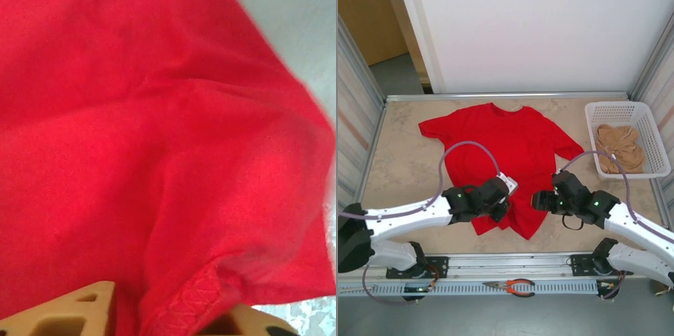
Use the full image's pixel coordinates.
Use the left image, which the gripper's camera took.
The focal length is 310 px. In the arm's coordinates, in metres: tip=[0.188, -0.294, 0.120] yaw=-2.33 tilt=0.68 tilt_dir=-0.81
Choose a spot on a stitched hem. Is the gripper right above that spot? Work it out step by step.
Stitched hem: at (190, 305)
Going straight down, the gripper lands at: (126, 271)
Gap right in the image ≈ 0.011 m
Gap up in the image ≈ 0.001 m
Image right, in the arm's axes = (cos(yaw), sin(yaw)) = (cos(-2.33), sin(-2.33)) = (-0.688, -0.725)
Image up, in the arm's axes = (-sin(yaw), cos(yaw)) = (0.725, -0.688)
Move = gap right × image right + gap up × image up = 0.011 × (-0.688, -0.725) + 0.001 × (0.725, -0.688) = (-0.007, -0.009) m
New position = tip + move = (0.188, -0.294) + (-0.007, -0.009) = (0.181, -0.303) m
Length of the move = √((-0.007)² + (-0.009)²) = 0.011 m
Lined up (within 0.02 m)? 0.011 < 0.02, so yes
